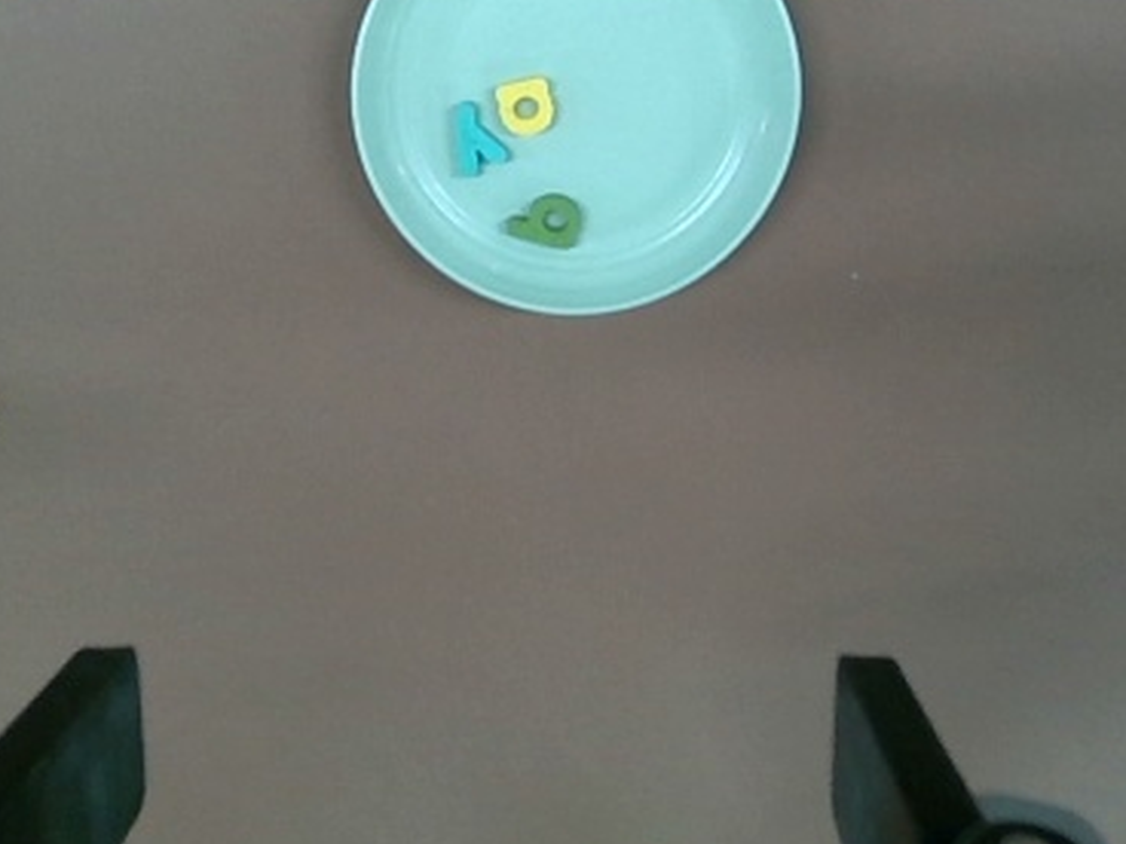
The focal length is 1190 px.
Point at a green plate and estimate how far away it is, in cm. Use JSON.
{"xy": [665, 35], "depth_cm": 53.5}
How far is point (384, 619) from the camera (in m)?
0.622
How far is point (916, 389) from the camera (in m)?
0.590
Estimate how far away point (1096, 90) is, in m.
0.551
